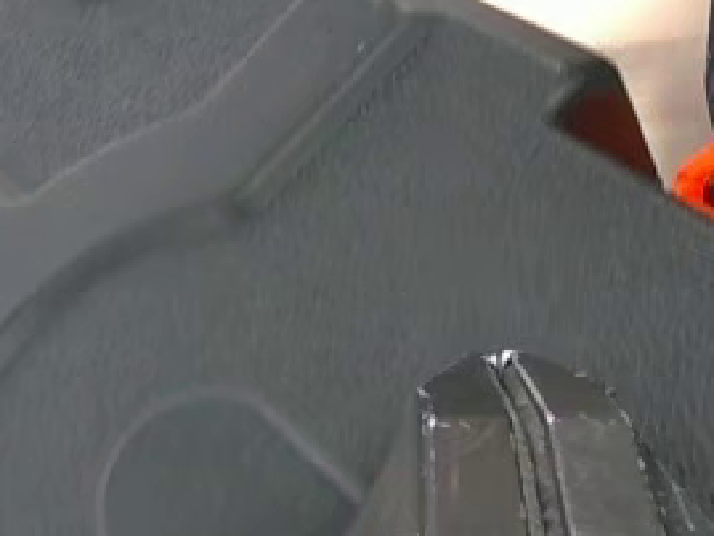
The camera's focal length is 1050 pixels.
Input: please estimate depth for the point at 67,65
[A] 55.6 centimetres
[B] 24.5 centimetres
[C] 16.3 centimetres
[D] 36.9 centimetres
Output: C
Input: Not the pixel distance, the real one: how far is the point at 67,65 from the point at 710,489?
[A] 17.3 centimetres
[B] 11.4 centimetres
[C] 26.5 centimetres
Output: B
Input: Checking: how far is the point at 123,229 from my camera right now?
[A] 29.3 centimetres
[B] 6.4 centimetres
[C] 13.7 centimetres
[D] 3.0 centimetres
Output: C
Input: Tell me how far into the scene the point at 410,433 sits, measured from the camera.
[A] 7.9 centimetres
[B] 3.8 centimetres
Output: A
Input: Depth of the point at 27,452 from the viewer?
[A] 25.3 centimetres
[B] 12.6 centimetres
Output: B
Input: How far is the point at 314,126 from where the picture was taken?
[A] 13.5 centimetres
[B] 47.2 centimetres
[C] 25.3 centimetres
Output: A
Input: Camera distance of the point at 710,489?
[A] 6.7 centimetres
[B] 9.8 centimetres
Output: B
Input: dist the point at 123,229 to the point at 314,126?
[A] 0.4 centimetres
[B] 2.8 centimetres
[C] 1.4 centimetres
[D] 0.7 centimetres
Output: B
